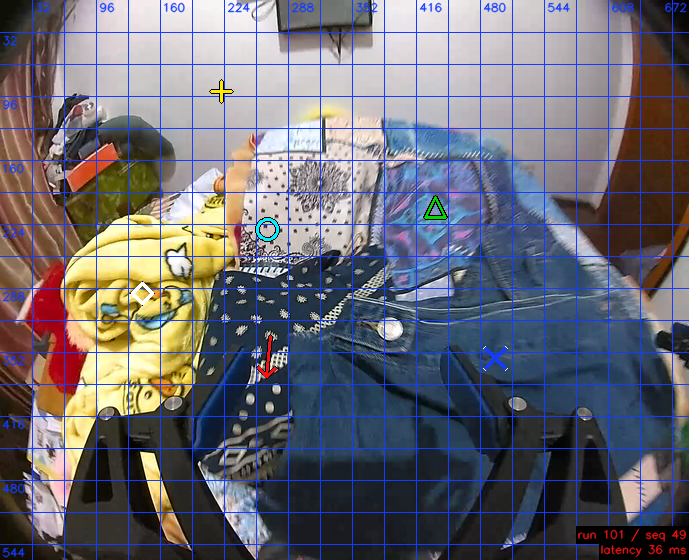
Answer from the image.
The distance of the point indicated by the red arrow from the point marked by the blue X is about 8 in.
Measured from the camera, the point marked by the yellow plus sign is 36 in away.
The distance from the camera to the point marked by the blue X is 7 in.
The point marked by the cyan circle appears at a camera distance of 15 in.
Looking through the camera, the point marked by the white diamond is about 10 in away.
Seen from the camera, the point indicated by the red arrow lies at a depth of 8 in.
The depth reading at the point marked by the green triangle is 15 in.
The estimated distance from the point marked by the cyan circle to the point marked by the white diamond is 8 in.
